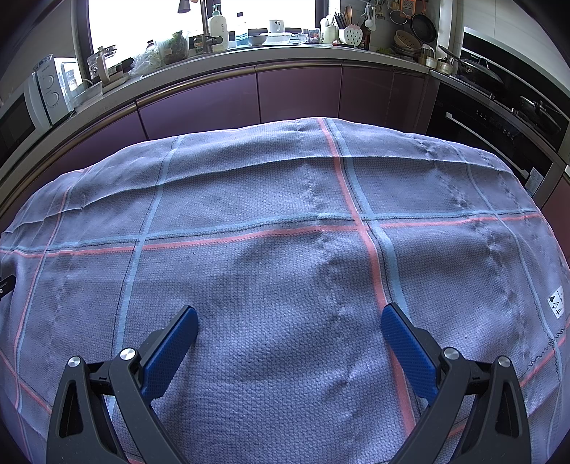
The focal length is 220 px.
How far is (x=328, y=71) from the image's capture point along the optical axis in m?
0.624

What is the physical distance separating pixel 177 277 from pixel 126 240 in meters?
0.068

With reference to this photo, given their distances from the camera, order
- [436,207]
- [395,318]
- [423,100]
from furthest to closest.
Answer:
[423,100]
[436,207]
[395,318]

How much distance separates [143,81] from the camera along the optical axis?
0.370 metres

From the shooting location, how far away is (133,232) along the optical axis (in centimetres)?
15.2

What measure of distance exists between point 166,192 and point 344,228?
0.503ft

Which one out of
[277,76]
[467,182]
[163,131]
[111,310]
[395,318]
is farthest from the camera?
[277,76]

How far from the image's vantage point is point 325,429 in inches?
2.80

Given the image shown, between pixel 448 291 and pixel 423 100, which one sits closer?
pixel 448 291

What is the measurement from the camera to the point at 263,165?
186 mm

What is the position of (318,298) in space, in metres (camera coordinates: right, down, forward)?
(0.018, 0.036, 0.115)

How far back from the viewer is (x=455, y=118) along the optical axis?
0.825 metres

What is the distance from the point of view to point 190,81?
1.465ft

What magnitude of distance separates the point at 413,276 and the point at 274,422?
114mm

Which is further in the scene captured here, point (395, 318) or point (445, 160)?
point (445, 160)

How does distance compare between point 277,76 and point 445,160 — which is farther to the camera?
point 277,76

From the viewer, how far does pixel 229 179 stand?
181 millimetres

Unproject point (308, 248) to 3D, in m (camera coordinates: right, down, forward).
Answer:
(0.014, 0.010, 0.135)

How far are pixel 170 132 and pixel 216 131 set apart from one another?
0.398 meters

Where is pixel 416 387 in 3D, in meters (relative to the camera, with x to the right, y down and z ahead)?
(0.051, 0.059, 0.059)

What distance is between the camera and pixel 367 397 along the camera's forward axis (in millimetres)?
80

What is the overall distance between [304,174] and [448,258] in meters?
0.129

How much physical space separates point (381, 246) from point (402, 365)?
0.249ft
